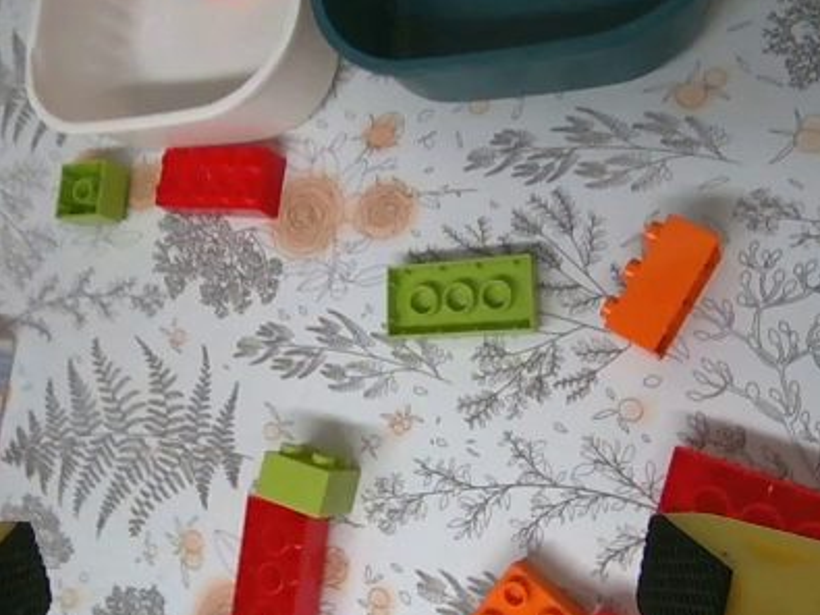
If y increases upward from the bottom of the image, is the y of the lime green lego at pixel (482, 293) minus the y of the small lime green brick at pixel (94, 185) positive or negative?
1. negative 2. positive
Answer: 1. negative
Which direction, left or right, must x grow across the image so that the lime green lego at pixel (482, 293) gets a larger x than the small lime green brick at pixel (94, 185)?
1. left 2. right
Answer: 2. right
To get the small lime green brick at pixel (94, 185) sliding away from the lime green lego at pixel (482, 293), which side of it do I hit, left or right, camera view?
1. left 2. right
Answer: 2. right
